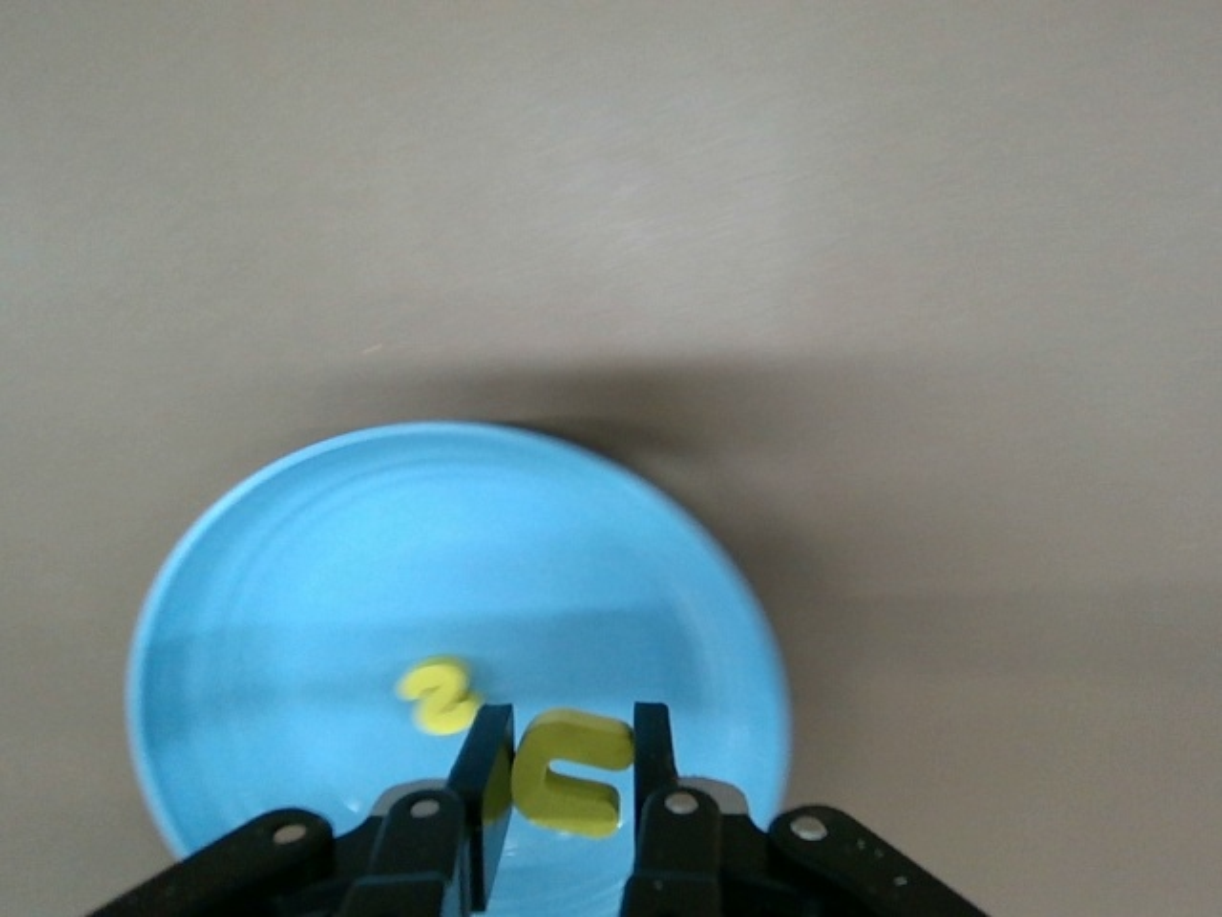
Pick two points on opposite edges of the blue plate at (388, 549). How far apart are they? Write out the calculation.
Physical size ≈ 18.3 cm
Opposite edges: (134, 647), (759, 612)
Apparent size = sqrt((759 - 134)^2 + (647 - 612)^2) = 626 px
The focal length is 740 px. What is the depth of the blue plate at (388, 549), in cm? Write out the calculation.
Distance from the camera = focal length * physical size / apparent size = 740 * 18.3 / 626 = 21.6 cm
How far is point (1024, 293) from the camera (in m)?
0.21
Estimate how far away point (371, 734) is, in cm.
24.2
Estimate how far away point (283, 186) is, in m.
0.21
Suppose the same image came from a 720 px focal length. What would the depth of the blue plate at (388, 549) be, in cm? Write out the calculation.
Distance from the camera = focal length * physical size / apparent size = 720 * 18.3 / 626 = 21.0 cm
